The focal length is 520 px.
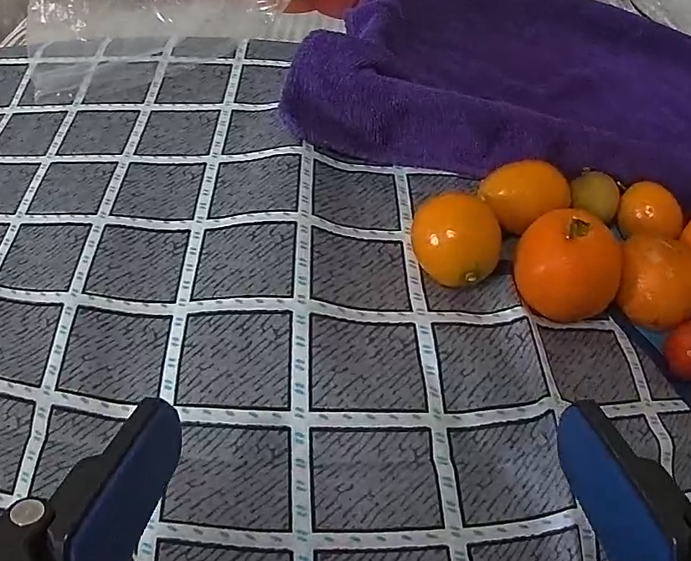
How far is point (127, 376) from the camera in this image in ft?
0.51

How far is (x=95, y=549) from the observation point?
0.07 metres

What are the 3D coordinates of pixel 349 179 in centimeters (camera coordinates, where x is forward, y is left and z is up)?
(21.9, -0.2, 4.3)

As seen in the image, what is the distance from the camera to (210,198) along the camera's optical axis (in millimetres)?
205

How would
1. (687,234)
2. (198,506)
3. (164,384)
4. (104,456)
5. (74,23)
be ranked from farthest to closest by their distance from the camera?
(74,23)
(687,234)
(164,384)
(198,506)
(104,456)

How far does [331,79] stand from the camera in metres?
0.21

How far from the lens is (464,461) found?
0.15 meters

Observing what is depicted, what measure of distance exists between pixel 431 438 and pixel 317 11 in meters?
0.30

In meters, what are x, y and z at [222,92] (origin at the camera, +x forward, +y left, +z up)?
(0.248, 0.064, 0.096)

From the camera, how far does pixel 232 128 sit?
0.23 meters

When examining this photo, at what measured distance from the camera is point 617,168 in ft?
0.67

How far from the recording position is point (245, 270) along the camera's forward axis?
180mm

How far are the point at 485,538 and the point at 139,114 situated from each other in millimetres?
237

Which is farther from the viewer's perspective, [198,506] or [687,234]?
[687,234]

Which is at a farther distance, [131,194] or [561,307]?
[131,194]

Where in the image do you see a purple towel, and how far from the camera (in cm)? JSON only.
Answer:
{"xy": [580, 85], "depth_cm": 28.4}

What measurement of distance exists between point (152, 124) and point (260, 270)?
0.363 ft

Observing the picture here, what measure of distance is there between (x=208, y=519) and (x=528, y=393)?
10.6 centimetres
